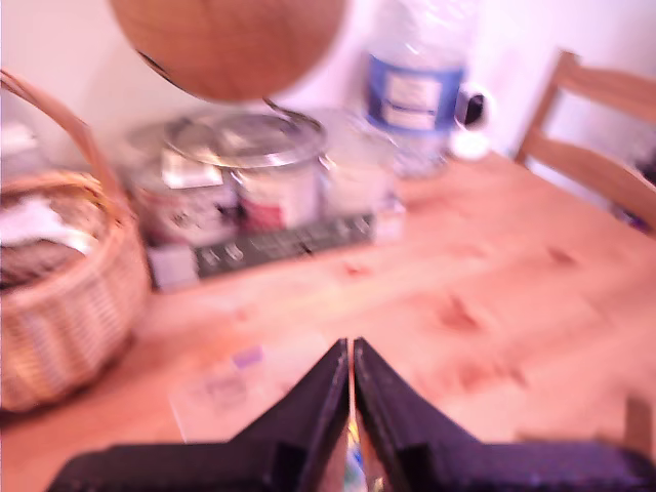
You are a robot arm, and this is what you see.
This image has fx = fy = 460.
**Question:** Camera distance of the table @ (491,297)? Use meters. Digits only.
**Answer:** 0.522

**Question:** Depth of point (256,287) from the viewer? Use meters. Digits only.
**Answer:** 0.519

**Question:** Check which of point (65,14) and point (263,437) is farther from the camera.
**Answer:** point (65,14)

